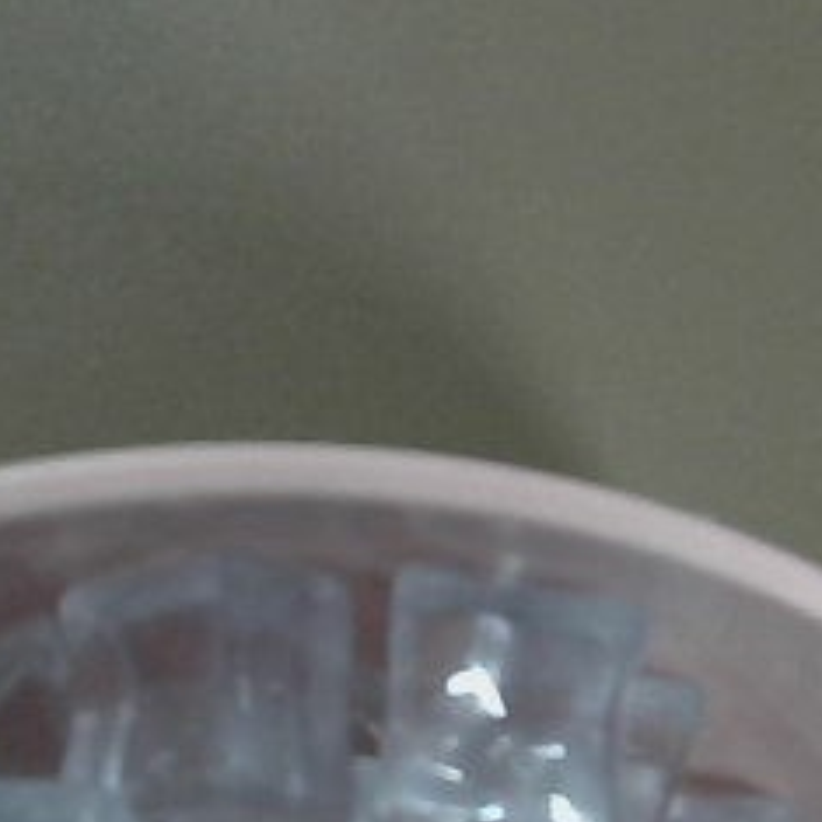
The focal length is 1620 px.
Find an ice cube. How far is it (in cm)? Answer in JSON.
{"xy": [208, 659], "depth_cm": 14.7}
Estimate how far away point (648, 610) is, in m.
0.133
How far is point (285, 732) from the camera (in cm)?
14.7
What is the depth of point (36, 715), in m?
0.152
